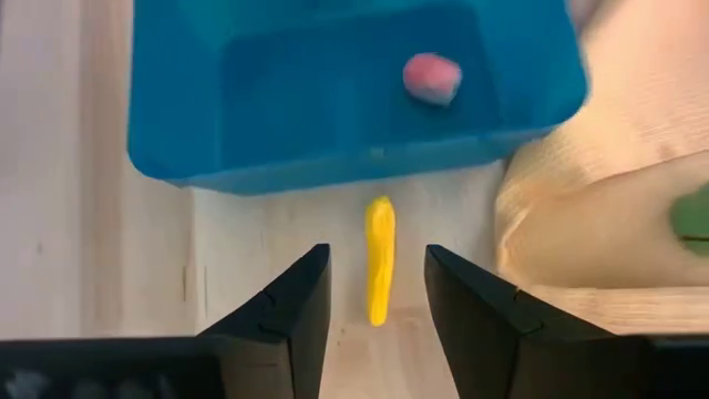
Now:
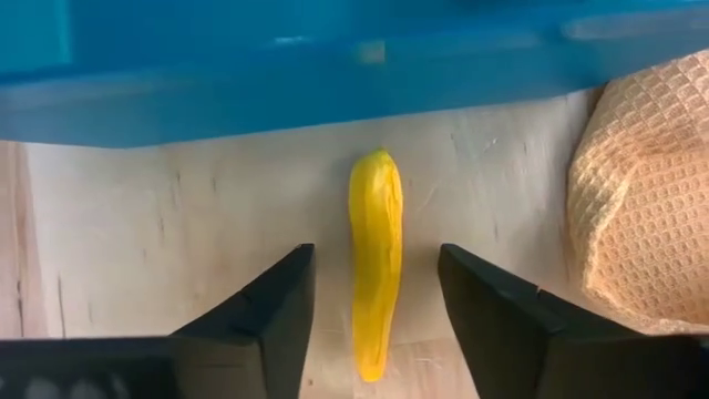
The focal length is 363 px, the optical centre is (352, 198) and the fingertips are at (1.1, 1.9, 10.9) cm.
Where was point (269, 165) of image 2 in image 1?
[320, 206]
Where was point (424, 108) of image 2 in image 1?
[407, 172]
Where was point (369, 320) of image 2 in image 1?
[375, 285]
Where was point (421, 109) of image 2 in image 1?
[405, 173]
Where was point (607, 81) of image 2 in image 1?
[510, 153]
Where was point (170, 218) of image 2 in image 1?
[266, 235]
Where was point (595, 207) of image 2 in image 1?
[505, 225]
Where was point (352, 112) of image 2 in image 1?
[366, 175]
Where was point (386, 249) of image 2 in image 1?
[384, 248]
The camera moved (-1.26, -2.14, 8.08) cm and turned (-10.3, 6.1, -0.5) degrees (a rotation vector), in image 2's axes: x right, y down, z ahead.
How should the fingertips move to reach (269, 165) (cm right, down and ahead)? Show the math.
Same point in image 1: (320, 206)
Lens distortion: small
Corrected for the turn = (320, 206) rotated by (10.3, -6.1, 0.5) degrees = (280, 139)
Shift in y = 139 - 165 = -26 px
Pixels from centre = 139 - 198 = -59 px
Depth = (focal length * move down - pixels from centre * move ahead) / shift = (363 * (-2.14) - (-59) * 8.08) / (-26) = (-776.82 - (-476.72)) / (-26) = -300.1 / (-26) = 11.5 cm
Right of the camera = (x - centre x) * depth / focal length = (269 - 352) * 11.5 / 363 = -2.6 cm
Down from the camera = (y - centre y) * depth / focal length = (165 - 198) * 11.5 / 363 = -1.0 cm
Offset = (right, down, depth) - fingertips = (-2.6, -1.0, 11.5) - (1.1, 1.9, 10.9) = (-3.7, -2.9, 0.6) cm
Would closing now pinch that exact spot? no
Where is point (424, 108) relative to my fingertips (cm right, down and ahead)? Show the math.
Same point in image 1: (407, 172)
Lens distortion: small
Corrected for the turn = (407, 172) rotated by (10.3, -6.1, 0.5) degrees = (369, 106)
Shift in x = 369 - 424 = -55 px
Pixels from centre = 369 - 352 = 17 px
Depth = (focal length * move right - pixels from centre * move ahead) / shift = (363 * (-1.26) - 17 * 8.08) / (-55) = (-457.38 - 137.36) / (-55) = -594.74 / (-55) = 10.8 cm
Right of the camera = (x - centre x) * depth / focal length = (424 - 352) * 10.8 / 363 = 2.1 cm
Down from the camera = (y - centre y) * depth / focal length = (108 - 198) * 10.8 / 363 = -2.7 cm
Offset = (right, down, depth) - fingertips = (2.1, -2.7, 10.8) - (1.1, 1.9, 10.9) = (1.0, -4.6, -0.1) cm
Would closing now pinch that exact spot? no
